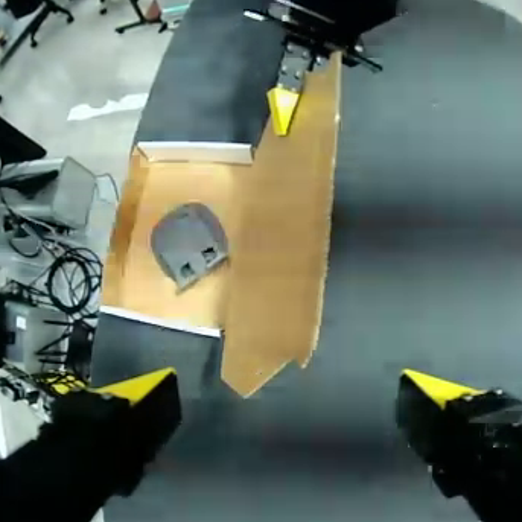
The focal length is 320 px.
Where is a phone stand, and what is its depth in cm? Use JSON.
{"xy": [190, 241], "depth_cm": 33.3}
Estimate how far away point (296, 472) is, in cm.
30.1
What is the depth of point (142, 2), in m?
1.500
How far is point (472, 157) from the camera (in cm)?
35.8
